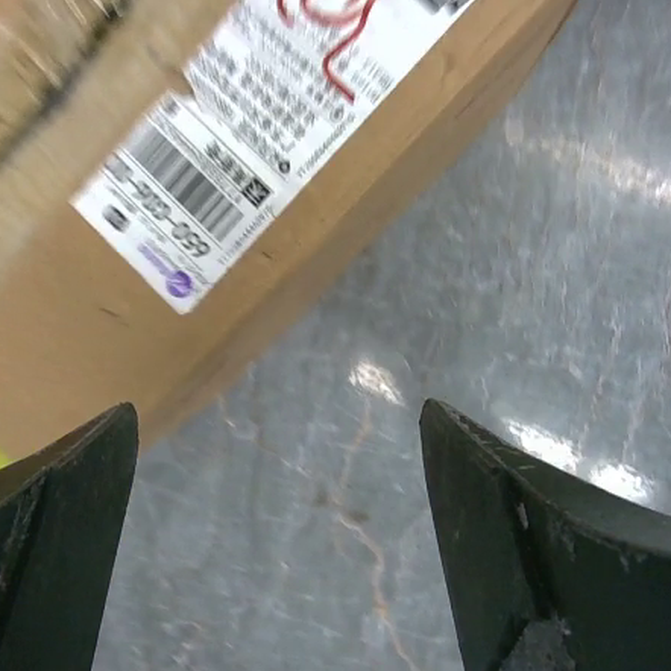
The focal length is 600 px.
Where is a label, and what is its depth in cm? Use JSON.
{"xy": [313, 47], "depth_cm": 16.4}
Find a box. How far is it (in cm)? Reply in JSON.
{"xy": [73, 280], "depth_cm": 18.9}
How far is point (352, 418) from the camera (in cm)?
36.8
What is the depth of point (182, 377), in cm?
18.7
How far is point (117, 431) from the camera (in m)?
0.132
